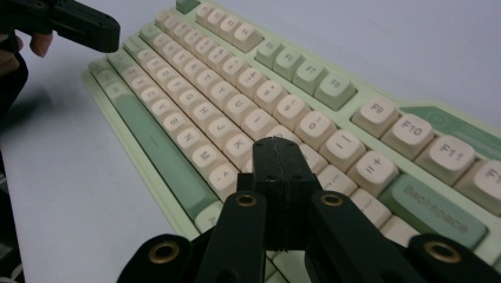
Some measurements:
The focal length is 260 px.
Measured from the camera, the farther of the keyboard and the green spacebar @ (x=192, y=191) is the keyboard.
The green spacebar @ (x=192, y=191) measures 2 cm across.
